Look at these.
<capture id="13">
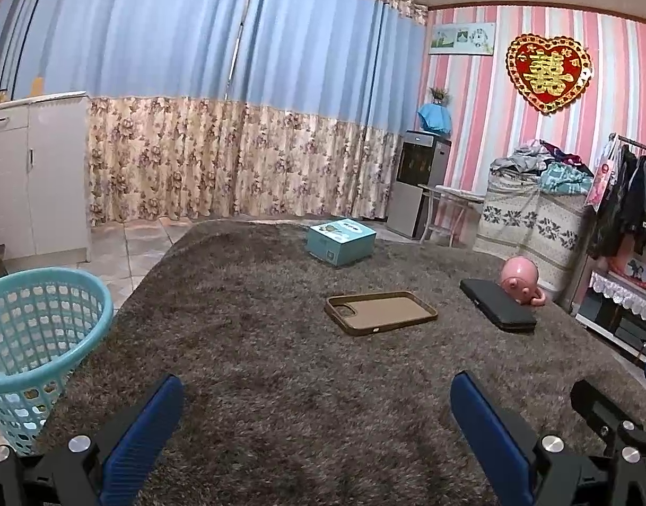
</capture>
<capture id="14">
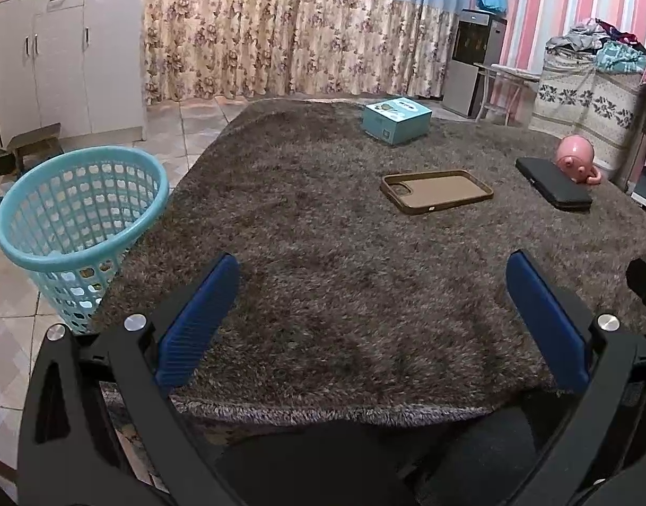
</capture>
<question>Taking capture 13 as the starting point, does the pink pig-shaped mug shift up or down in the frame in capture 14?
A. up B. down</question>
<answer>A</answer>
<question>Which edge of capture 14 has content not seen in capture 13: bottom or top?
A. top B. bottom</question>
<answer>B</answer>
